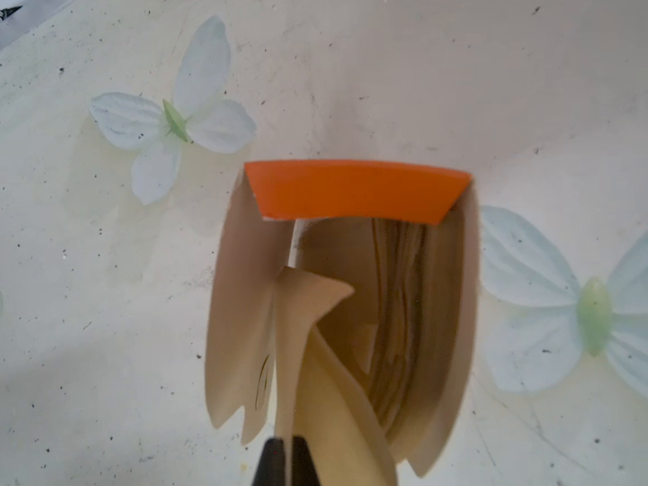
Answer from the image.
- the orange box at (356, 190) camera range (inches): 4
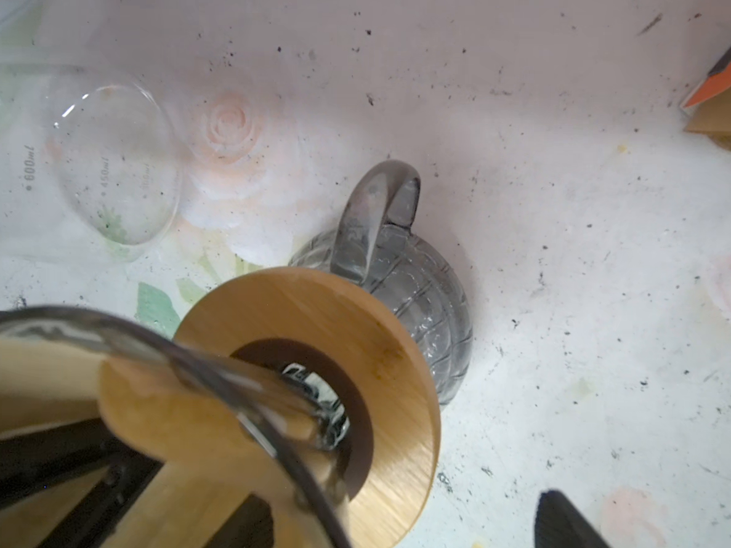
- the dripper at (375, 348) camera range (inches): 5
